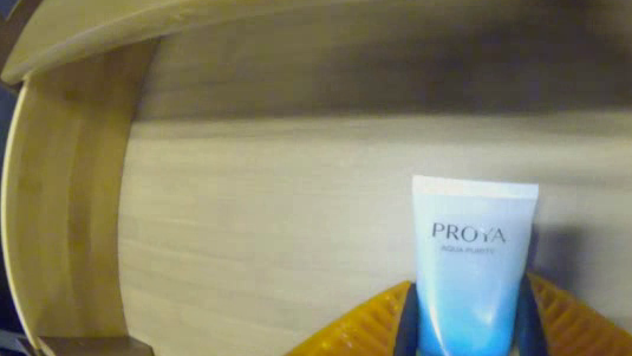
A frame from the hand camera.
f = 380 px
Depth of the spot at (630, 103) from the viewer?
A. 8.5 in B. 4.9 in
B. 4.9 in
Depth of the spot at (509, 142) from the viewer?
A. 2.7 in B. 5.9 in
B. 5.9 in
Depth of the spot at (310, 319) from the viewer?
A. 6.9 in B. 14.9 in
A. 6.9 in
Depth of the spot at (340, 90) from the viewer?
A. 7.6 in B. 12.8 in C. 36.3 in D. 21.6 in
A. 7.6 in
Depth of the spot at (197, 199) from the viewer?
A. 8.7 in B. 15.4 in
A. 8.7 in
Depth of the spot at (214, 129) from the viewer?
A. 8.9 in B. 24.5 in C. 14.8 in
A. 8.9 in
